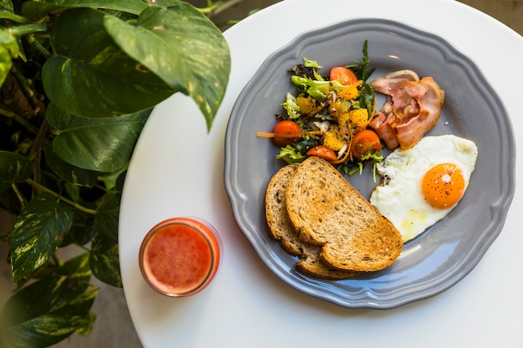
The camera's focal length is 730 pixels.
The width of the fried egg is 10.6 centimetres.
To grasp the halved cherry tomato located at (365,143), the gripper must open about 2.8 centimetres.
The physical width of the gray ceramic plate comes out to 26.4 centimetres.
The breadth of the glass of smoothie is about 7.4 centimetres.
